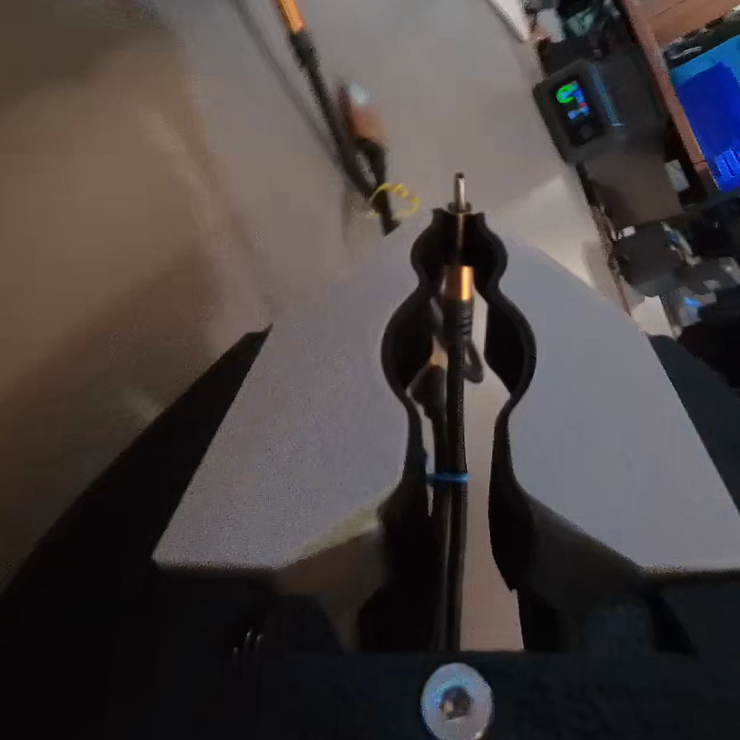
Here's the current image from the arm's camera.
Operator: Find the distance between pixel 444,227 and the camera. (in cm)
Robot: Roughly 13 centimeters.
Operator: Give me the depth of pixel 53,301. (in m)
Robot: Approximately 0.13 meters.
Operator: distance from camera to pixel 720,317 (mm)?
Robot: Maybe 1734 millimeters.
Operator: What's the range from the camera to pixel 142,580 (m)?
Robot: I'd estimate 0.07 meters.
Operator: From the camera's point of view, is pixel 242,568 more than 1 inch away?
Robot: Yes
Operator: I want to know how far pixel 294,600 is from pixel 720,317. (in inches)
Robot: Straight line: 78 inches.
